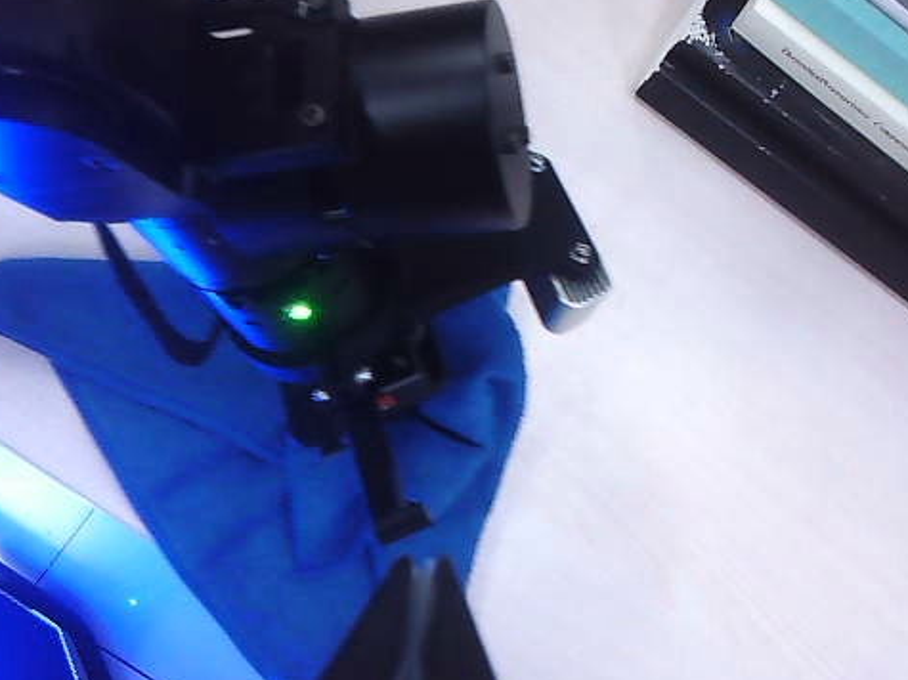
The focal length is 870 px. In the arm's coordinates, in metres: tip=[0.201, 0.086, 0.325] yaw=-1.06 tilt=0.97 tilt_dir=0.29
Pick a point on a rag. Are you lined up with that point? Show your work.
Rag: pixel (188, 465)
Going straight down, the gripper lands at: (262, 573)
Offset right in the image ≈ -0.035 m
Offset up in the image ≈ 0.040 m
Image right, in the arm's axes = (cos(yaw), sin(yaw)) = (cos(-1.06), sin(-1.06)) = (0.489, -0.872)
Image up, in the arm's axes = (-sin(yaw), cos(yaw)) = (0.872, 0.489)
Move = offset right × image right + offset up × image up = -0.035 × (0.489, -0.872) + 0.040 × (0.872, 0.489) = (0.018, 0.050) m
Target = tip + move = (0.201, 0.086) + (0.018, 0.050) = (0.219, 0.136) m
Length of the move = √(0.018² + 0.050²) = 0.053 m
Lined up (within 0.02 m)? 0.053 ≥ 0.02, so no
